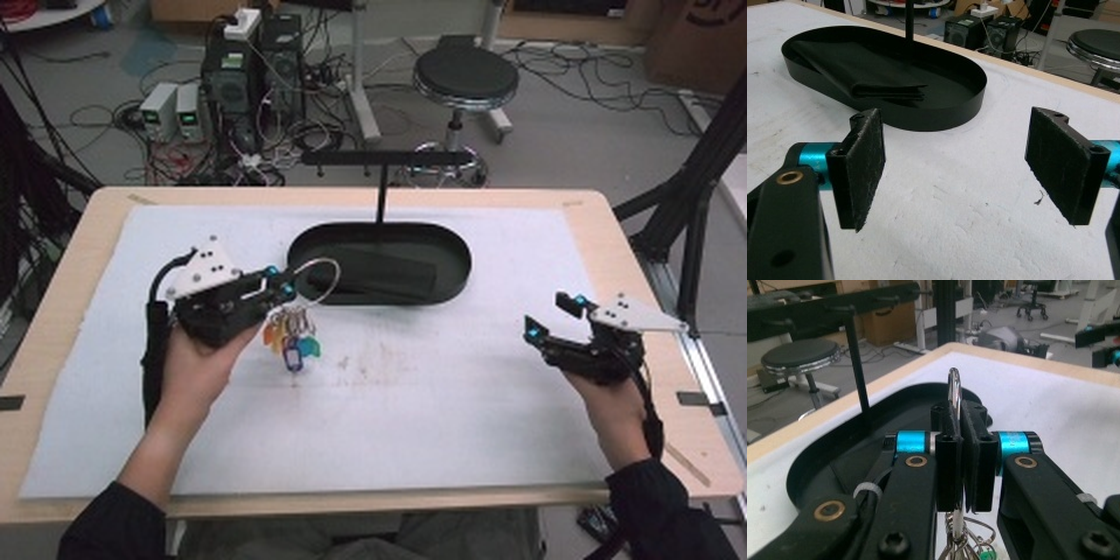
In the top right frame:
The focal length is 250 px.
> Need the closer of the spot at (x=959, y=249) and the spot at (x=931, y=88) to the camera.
spot at (x=959, y=249)
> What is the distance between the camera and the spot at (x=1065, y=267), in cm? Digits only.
17.0
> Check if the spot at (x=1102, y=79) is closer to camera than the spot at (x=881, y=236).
no
